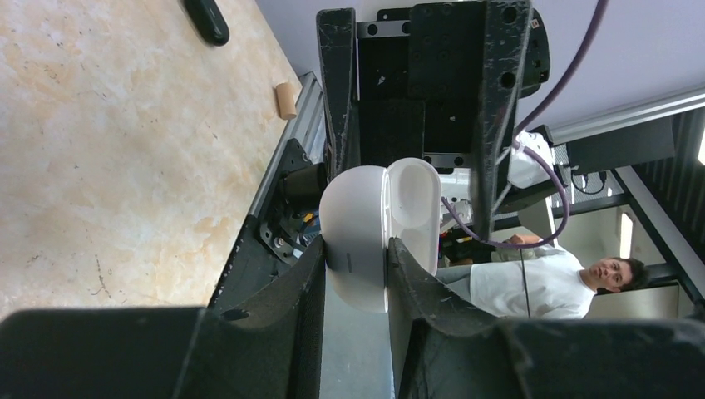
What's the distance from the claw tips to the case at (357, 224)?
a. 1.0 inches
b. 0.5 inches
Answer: a. 1.0 inches
